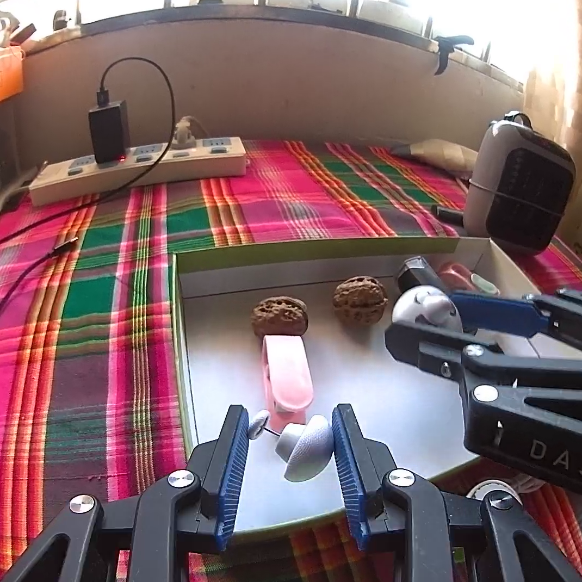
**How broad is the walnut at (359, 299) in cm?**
3.2

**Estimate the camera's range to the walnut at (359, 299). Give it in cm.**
18.3

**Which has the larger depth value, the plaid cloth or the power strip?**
power strip

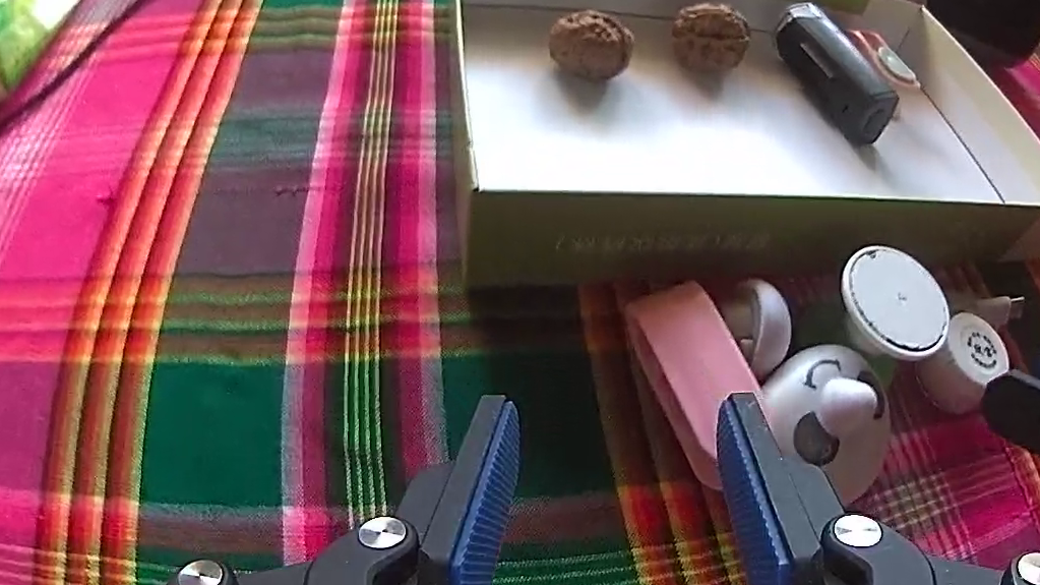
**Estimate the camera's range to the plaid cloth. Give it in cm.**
13.3

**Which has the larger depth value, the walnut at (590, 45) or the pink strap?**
walnut

